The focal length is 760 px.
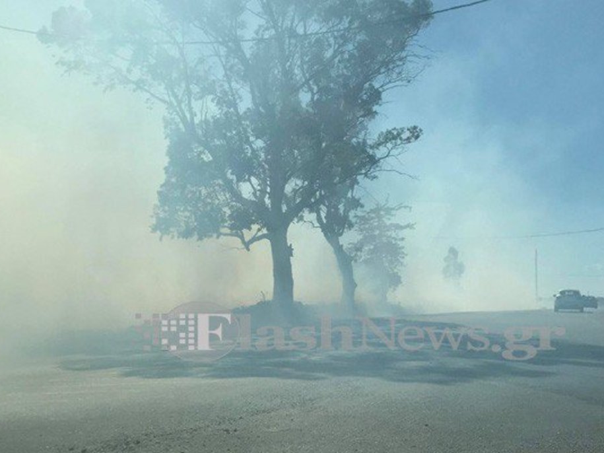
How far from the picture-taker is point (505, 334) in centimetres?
2321

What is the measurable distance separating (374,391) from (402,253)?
5618cm

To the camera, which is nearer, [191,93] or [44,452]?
[44,452]

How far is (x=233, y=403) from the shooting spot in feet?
34.8

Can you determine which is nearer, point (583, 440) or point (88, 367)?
point (583, 440)

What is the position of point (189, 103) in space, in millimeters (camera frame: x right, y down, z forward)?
(-4771, -5205, 32027)

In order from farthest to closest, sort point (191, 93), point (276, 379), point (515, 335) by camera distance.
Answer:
point (191, 93), point (515, 335), point (276, 379)

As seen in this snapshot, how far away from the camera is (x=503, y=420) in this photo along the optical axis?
948 centimetres

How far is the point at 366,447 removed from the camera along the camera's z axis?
315 inches

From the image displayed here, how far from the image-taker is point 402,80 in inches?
1394

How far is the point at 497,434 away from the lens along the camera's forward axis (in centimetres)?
871

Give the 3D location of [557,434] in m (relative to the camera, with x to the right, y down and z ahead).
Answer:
(2.96, 2.41, 8.76)

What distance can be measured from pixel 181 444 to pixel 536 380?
7460mm

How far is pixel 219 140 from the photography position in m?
32.3

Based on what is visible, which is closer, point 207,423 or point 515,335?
point 207,423

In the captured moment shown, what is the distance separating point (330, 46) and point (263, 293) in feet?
40.7

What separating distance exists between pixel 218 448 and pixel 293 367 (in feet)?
23.9

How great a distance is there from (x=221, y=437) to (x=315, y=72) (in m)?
25.8

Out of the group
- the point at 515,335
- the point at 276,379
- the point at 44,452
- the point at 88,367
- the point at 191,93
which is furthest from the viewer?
the point at 191,93

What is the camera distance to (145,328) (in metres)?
25.7

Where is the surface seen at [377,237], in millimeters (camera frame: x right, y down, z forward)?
(6656, 953, 66338)

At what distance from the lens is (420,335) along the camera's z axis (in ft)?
76.4

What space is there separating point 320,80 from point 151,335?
14.5m
